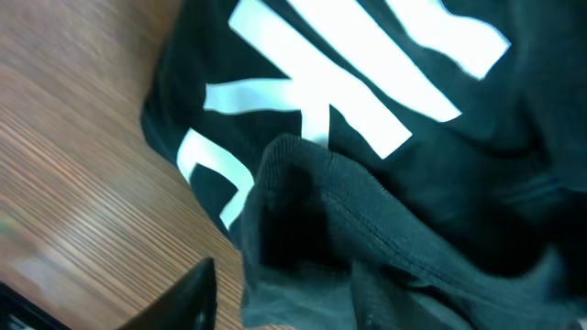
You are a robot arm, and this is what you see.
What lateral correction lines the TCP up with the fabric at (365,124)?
Right 31 millimetres
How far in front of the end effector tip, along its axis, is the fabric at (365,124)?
Roughly 50 millimetres
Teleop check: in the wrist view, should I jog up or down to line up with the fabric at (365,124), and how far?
Up 34 millimetres
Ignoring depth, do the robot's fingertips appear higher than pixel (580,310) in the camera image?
Yes
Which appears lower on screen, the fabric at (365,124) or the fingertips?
The fingertips
